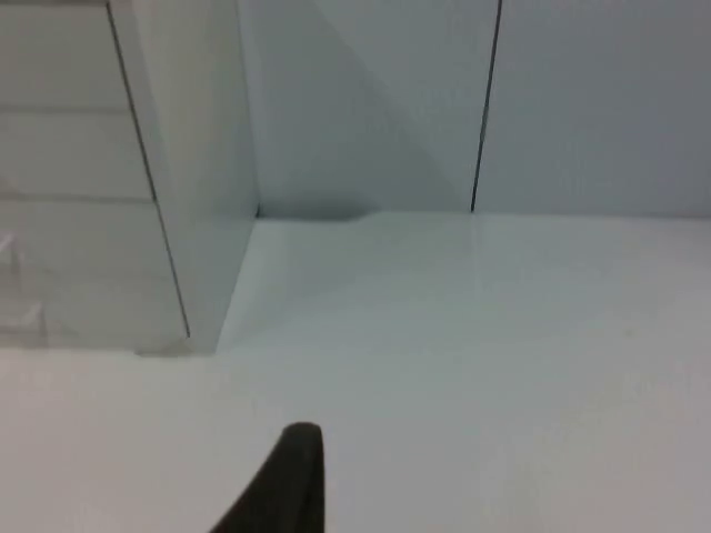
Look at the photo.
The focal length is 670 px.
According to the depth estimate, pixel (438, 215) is 81 centimeters from the camera.
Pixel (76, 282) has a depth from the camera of 58 centimeters.
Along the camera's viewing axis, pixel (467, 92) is 72 centimeters out.
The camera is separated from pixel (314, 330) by 65 centimeters.
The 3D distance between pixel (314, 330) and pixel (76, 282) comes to 22 centimeters.
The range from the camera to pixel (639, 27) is 66 centimeters.
